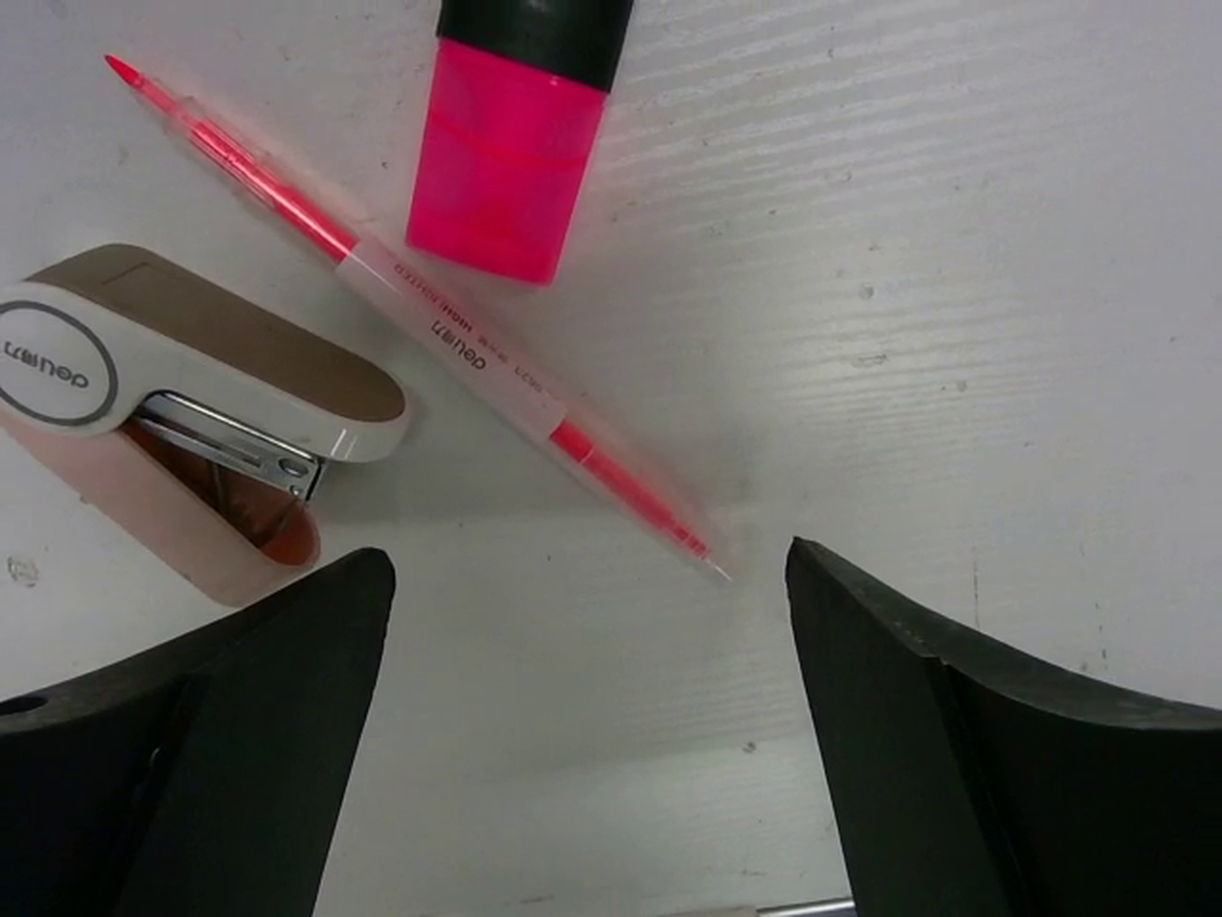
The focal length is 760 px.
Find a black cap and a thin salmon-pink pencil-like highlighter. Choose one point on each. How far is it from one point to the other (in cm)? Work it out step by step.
Black cap: at (569, 39), depth: about 10.9 cm
Thin salmon-pink pencil-like highlighter: at (447, 325), depth: about 13.8 cm
Offset across the image: about 4.4 cm
Depth offset = 13.8 - 10.9 = 2.9 cm
Straight-line distance = sqrt(offset across the image^2 + depth offset^2) = sqrt(4.4^2 + 2.9^2) = 5.3 cm
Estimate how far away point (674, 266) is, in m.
0.141
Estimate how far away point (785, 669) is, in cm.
18.9
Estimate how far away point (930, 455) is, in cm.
16.2
